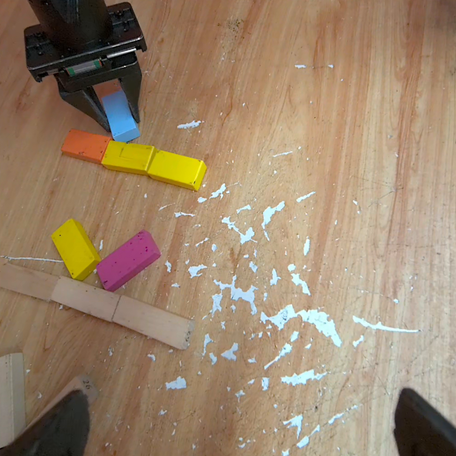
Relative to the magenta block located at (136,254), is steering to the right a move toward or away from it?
away from
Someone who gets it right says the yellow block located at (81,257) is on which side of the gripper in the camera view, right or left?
left
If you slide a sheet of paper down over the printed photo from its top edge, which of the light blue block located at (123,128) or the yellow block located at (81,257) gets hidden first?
the light blue block
